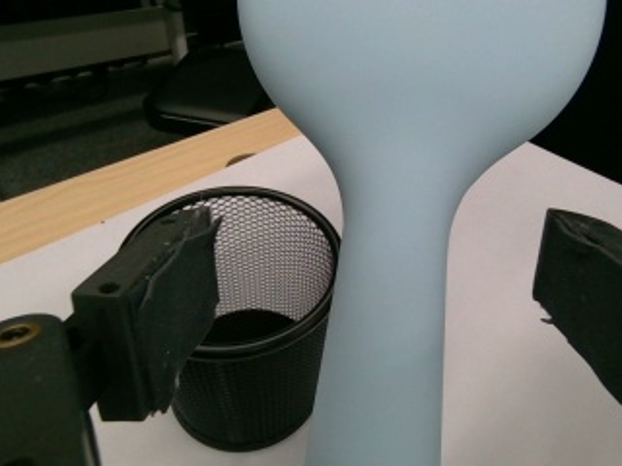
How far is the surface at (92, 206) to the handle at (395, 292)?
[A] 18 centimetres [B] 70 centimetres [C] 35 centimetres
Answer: C
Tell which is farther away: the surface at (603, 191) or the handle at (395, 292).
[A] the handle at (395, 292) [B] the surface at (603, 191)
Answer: B
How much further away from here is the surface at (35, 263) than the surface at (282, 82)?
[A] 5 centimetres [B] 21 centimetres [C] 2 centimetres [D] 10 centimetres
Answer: B
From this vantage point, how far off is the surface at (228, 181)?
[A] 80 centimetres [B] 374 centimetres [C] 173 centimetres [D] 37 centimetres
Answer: D
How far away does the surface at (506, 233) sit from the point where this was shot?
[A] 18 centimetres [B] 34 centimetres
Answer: B
